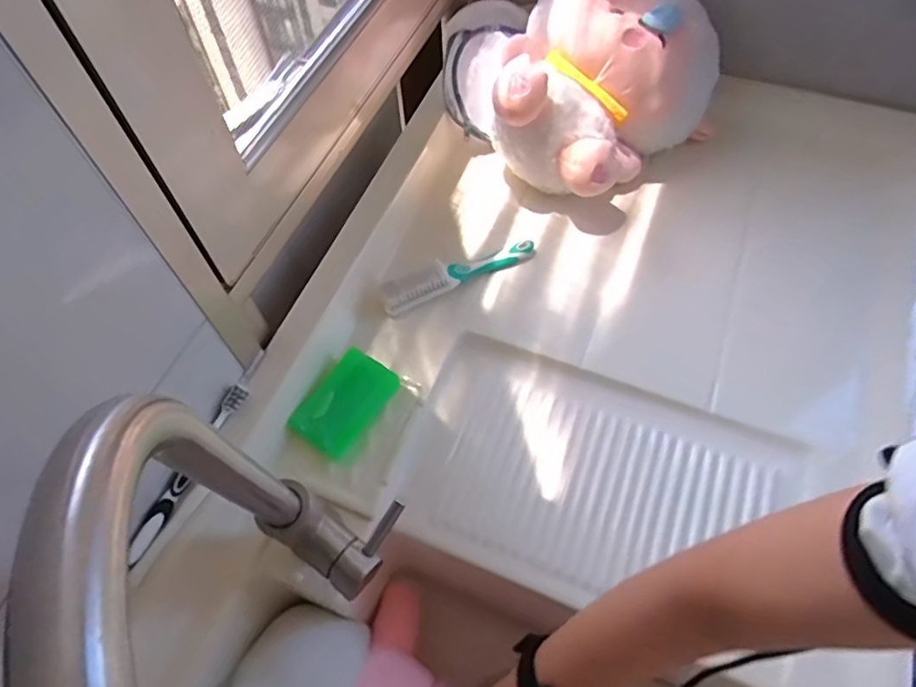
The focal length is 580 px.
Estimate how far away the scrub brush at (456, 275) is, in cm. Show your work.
Opposite edges: (382, 303), (532, 240)
Actual size across the line of sight ~ 18.6 cm
Apparent size = sqrt((532 - 382)**2 + (303 - 240)**2) = 163 px
Depth = focal length * actual size / apparent size = 580 * 18.6 / 163 = 66.2 cm
